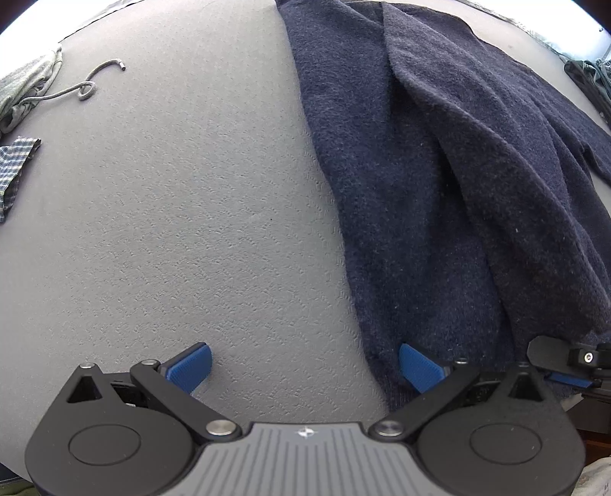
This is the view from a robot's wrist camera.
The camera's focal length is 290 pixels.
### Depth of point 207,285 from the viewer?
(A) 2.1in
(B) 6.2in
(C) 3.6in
B

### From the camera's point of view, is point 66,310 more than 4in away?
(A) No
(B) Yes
B

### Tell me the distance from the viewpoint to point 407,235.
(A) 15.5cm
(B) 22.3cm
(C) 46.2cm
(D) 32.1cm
A

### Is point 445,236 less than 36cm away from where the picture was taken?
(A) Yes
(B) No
A

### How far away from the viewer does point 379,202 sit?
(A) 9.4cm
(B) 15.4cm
B

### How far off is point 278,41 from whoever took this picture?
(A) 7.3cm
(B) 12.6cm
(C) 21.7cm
C

